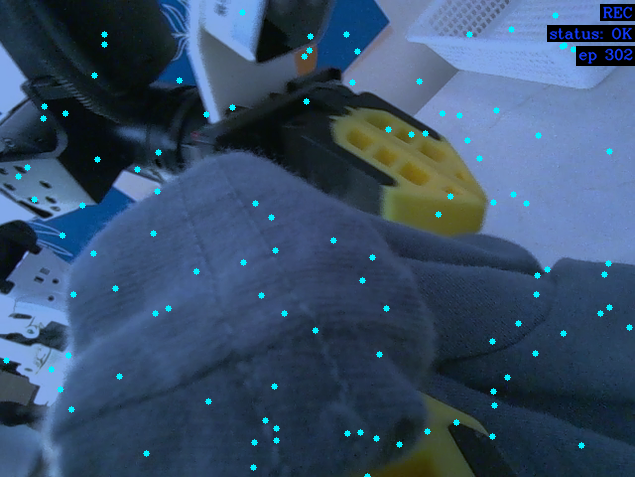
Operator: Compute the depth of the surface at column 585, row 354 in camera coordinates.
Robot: Roughly 9.8 centimeters
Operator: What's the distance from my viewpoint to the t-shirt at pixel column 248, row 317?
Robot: Roughly 5.1 centimeters
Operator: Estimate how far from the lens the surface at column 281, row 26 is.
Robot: Roughly 13.7 centimeters
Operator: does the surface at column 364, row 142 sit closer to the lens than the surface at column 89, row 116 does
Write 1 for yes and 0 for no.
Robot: 1
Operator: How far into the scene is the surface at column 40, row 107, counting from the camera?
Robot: Roughly 19.1 centimeters
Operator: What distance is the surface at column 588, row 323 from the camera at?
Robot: Roughly 10.3 centimeters
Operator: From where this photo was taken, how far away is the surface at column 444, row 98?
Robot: Roughly 65.2 centimeters
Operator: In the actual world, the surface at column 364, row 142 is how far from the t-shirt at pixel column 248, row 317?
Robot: Roughly 11.0 centimeters
